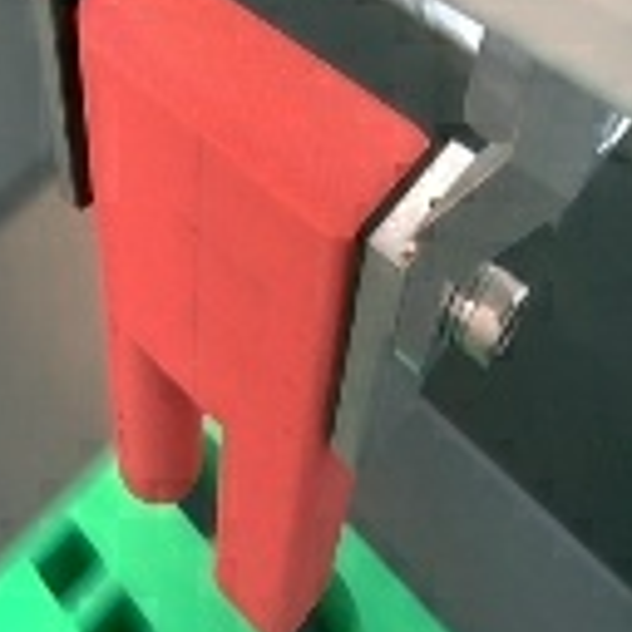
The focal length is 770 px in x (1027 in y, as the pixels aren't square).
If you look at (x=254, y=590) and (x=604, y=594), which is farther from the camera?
(x=604, y=594)

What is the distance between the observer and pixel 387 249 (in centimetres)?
11.0

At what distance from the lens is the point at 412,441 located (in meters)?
0.47

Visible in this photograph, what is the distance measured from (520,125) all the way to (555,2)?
0.03 metres

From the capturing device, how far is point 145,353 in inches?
6.54

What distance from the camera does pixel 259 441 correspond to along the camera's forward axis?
14.5cm

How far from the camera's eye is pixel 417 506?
0.45m

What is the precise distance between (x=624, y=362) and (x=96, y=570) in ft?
0.89

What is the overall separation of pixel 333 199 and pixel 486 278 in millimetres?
23

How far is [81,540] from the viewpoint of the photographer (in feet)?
1.23

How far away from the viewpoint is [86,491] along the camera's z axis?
380 mm

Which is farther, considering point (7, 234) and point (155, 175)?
point (7, 234)

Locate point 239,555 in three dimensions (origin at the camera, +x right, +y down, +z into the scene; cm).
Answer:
(-1.7, 4.0, 16.8)

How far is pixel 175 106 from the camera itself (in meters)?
0.12

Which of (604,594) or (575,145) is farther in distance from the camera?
(604,594)

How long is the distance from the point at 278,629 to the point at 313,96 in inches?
3.70

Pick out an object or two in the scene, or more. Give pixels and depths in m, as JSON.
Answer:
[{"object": "block", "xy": [234, 303], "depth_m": 0.133}]

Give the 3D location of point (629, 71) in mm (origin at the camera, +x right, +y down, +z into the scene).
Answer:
(27, -16, 75)
